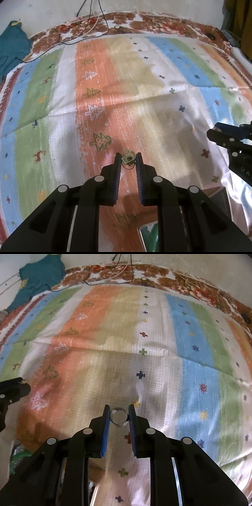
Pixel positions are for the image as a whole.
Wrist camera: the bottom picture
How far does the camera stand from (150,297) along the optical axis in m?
0.374

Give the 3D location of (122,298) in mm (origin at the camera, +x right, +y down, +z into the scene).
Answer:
(-8, -291, 355)

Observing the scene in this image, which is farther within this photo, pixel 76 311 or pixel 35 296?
pixel 35 296

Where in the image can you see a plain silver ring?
(119,416)

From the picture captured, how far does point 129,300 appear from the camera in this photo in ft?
1.150

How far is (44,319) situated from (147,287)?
46.1 centimetres

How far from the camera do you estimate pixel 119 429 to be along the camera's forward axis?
180 millimetres

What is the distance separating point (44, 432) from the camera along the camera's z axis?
6.60 inches

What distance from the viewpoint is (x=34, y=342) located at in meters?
0.250

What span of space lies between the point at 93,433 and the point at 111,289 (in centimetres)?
52.7

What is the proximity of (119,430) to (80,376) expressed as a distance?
12.6 centimetres

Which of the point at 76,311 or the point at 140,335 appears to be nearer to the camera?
the point at 140,335

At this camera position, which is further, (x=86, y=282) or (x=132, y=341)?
(x=86, y=282)

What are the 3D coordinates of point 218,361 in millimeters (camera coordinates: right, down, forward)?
(257, -51, 255)

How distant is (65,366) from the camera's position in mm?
229

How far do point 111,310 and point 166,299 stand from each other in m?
0.245

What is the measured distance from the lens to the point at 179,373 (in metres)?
0.224

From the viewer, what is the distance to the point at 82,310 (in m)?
0.320
